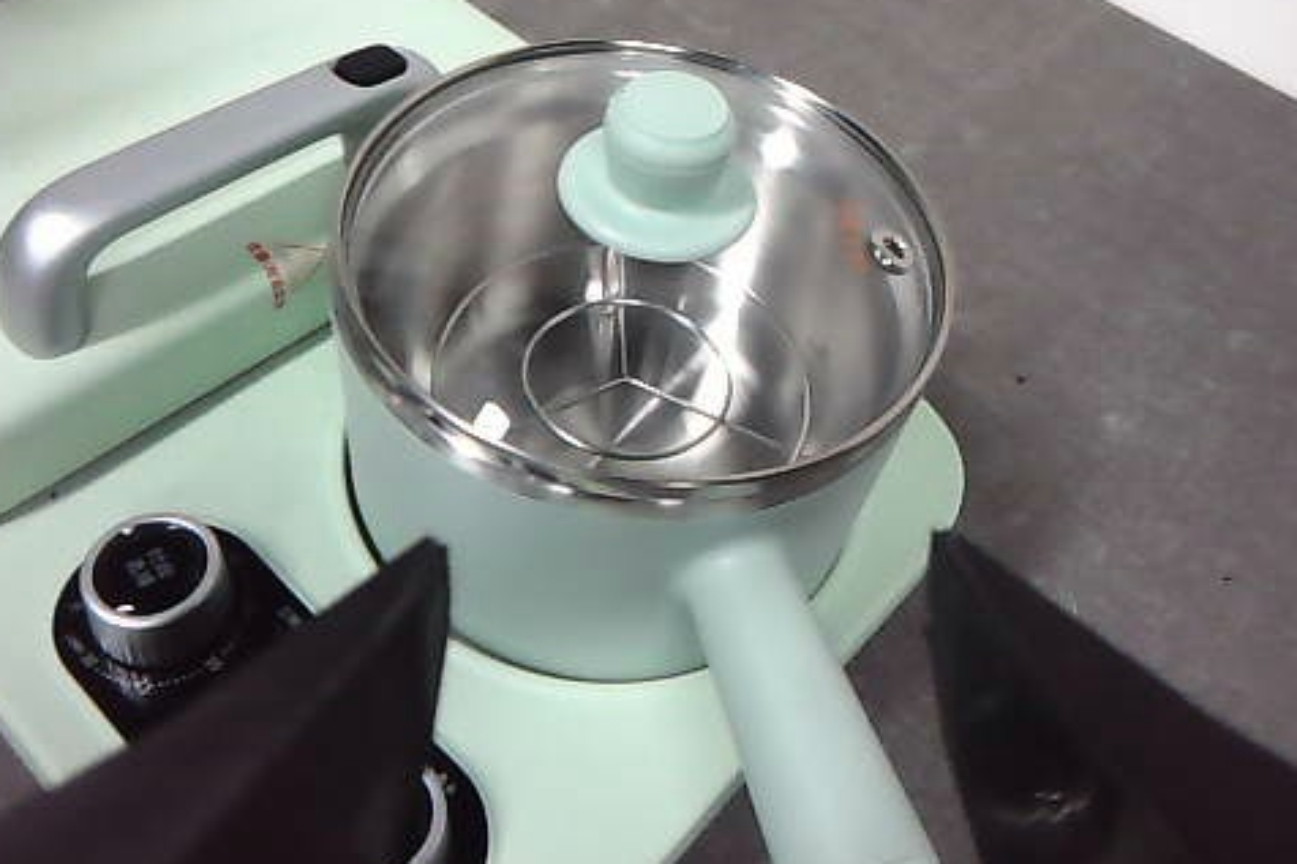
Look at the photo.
Query: Can the hand, opened 3 inches, get around the green knob at column 649, row 183? Answer yes or no.
Result: yes
